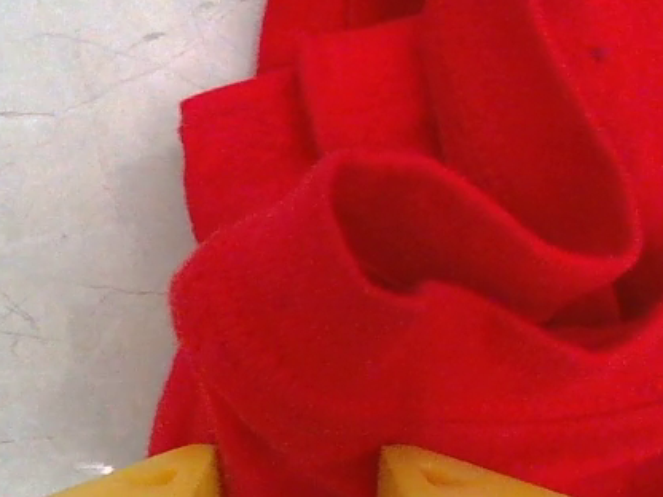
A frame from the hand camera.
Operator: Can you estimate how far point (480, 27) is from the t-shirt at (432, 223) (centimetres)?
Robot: about 3.2 cm
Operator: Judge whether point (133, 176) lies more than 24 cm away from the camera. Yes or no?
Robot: no
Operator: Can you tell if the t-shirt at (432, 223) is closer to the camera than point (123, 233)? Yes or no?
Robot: yes
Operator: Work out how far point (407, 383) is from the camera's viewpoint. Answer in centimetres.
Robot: about 8.2 cm
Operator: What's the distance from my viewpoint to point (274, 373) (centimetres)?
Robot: about 8.1 cm
